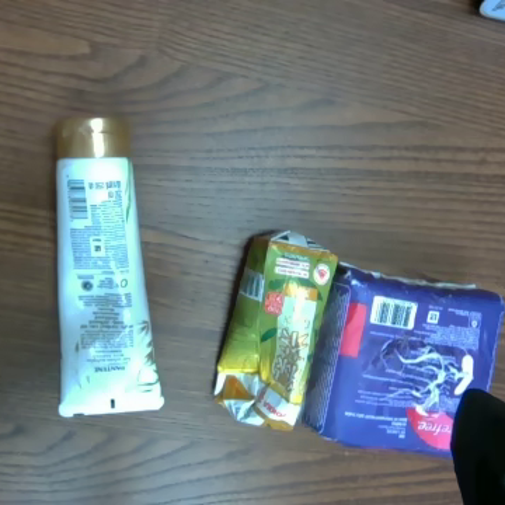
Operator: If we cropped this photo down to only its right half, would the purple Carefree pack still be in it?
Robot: yes
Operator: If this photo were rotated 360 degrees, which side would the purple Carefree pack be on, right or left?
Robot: right
